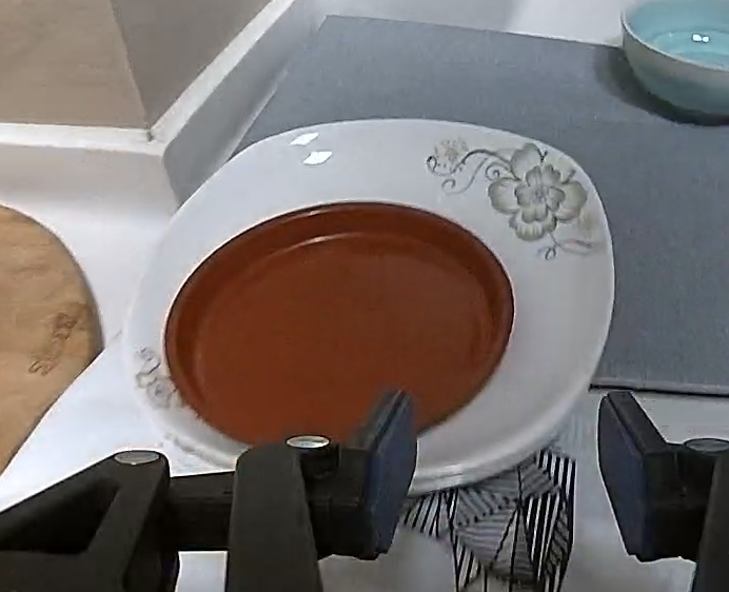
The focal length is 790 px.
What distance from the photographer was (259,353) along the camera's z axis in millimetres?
347

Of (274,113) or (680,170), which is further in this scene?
(274,113)

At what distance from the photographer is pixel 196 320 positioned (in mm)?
357

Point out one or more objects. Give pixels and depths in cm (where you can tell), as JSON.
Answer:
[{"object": "worktop", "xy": [8, 159], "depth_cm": 46.6}, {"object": "grey mat", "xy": [704, 275], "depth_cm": 36.0}, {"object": "floral plate", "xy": [535, 191], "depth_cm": 37.7}, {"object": "brown plate", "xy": [340, 322], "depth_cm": 35.6}, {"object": "teal bowl", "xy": [714, 54]}]

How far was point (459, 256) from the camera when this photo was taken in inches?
14.58

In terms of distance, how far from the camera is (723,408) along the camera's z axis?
0.306 metres

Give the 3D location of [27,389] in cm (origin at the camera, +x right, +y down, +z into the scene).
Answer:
(-16.5, 4.7, 35.7)

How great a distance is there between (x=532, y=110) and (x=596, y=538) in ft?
0.930

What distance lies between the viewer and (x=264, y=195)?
1.322ft

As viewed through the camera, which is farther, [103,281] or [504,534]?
[103,281]

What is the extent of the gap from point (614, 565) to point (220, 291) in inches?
8.43

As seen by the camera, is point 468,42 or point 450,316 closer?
point 450,316

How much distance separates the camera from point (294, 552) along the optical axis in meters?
0.080

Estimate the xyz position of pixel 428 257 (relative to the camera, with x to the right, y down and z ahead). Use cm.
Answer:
(3.0, -1.8, 37.6)

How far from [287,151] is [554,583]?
259 mm

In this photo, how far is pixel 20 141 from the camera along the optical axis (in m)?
0.454

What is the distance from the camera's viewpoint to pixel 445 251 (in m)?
0.376

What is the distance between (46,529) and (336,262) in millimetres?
300
